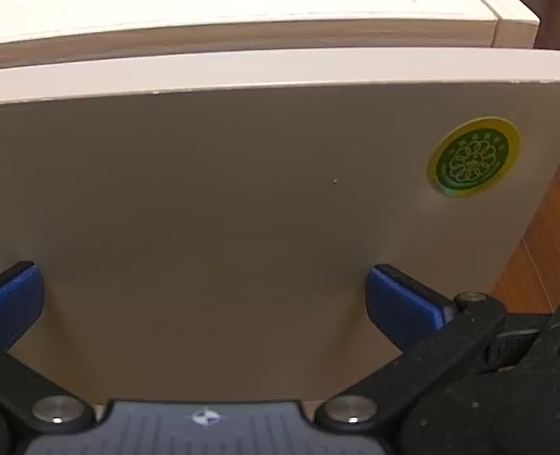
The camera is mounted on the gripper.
Tell me how far into the scene the spot at (234, 297) sits, measured from the camera.
Answer: around 14.0 centimeters
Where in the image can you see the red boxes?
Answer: not in the image
Say how far the spot at (277, 141) is from the round green sticker @ (473, 156).
Answer: around 4.8 centimeters
